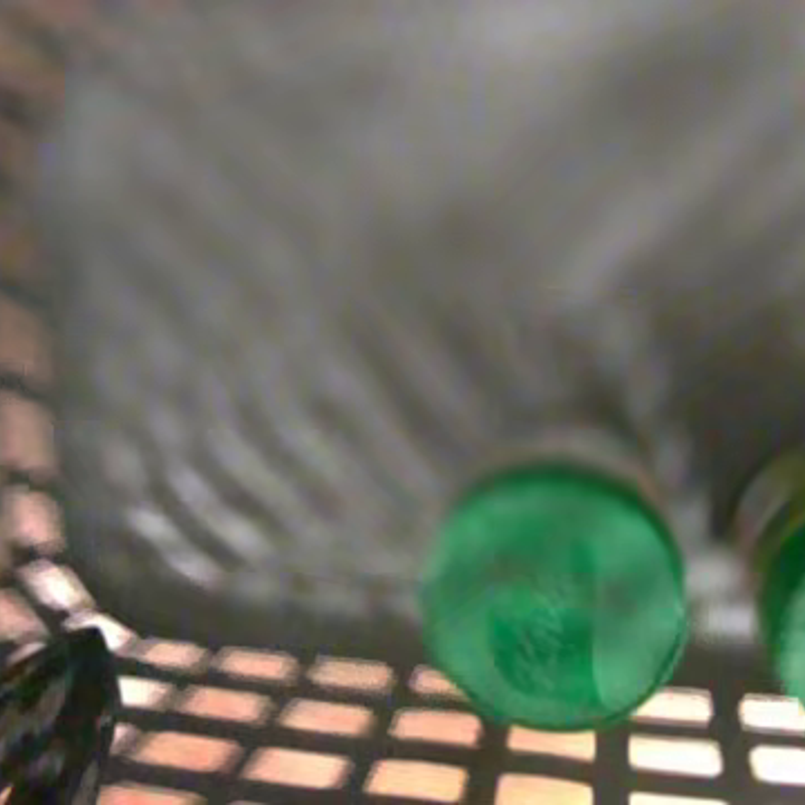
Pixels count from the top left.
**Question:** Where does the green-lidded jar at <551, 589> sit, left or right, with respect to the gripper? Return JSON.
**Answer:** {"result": "right"}

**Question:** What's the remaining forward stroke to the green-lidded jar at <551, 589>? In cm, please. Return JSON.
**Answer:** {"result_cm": 7}

